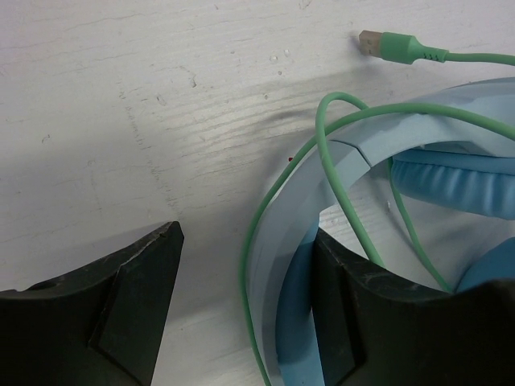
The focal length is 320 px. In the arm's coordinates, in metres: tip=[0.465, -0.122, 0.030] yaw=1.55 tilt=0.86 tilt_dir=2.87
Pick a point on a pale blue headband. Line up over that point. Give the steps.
Pale blue headband: pixel (298, 209)
Spot straight below the gripper: (240, 231)
Error right in the picture ≈ 0.011 m
Error up in the picture ≈ 0.014 m
Picture right, in the arm's axes = (cos(yaw), sin(yaw)) = (cos(1.55), sin(1.55)) = (0.021, 1.000)
Picture up, in the arm's axes = (-sin(yaw), cos(yaw)) = (-1.000, 0.021)
Move = error right * picture right + error up * picture up = 0.011 * (0.021, 1.000) + 0.014 * (-1.000, 0.021) = (-0.014, 0.011) m
Goal = tip + move = (0.465, -0.122) + (-0.014, 0.011) = (0.451, -0.111) m
Distance to move = sqrt((-0.014)^2 + 0.011^2) = 0.018 m
Lined up before moving (within 0.02 m)? 0.018 < 0.02, so yes
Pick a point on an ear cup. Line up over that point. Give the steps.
Ear cup: pixel (459, 189)
Spot straight below the gripper: (240, 231)
Error right in the picture ≈ 0.079 m
Error up in the picture ≈ 0.021 m
Picture right, in the arm's axes = (cos(yaw), sin(yaw)) = (cos(1.55), sin(1.55)) = (0.021, 1.000)
Picture up, in the arm's axes = (-sin(yaw), cos(yaw)) = (-1.000, 0.021)
Move = error right * picture right + error up * picture up = 0.079 * (0.021, 1.000) + 0.021 * (-1.000, 0.021) = (-0.019, 0.079) m
Goal = tip + move = (0.465, -0.122) + (-0.019, 0.079) = (0.446, -0.043) m
Distance to move = sqrt((-0.019)^2 + 0.079^2) = 0.081 m
Lined up before moving (within 0.02 m)? 0.081 >= 0.02, so no
